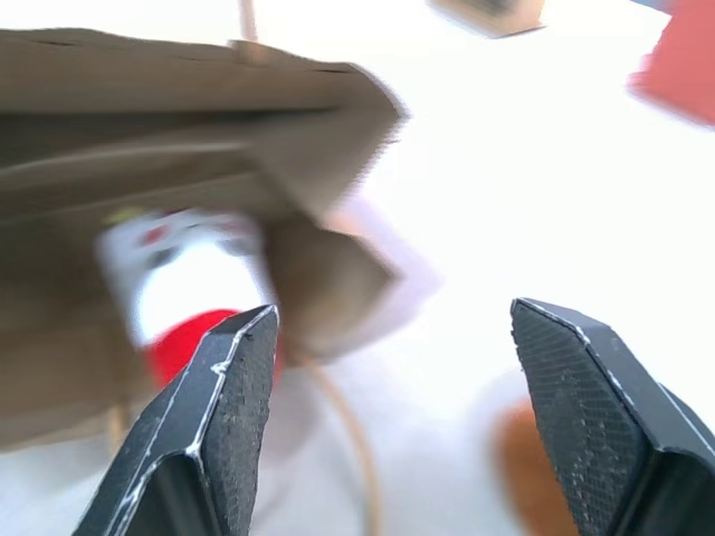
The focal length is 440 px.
From where this photo was taken, how far away is the surface at column 192, row 267?
A: 15.4 centimeters
B: 24.3 centimeters
C: 38.6 centimeters
A
From where this photo was taken, how far away is the surface at column 181, row 208?
A: 17.8 centimeters
B: 28.8 centimeters
A
From where this photo was taken, how far away is the surface at column 188, row 210?
A: 5.7 centimeters
B: 8.3 centimeters
C: 12.1 centimeters
D: 17.6 centimeters
D
From where this photo was taken, how far away is the surface at column 533, row 341?
A: 6.2 centimeters
B: 9.3 centimeters
C: 4.1 centimeters
B
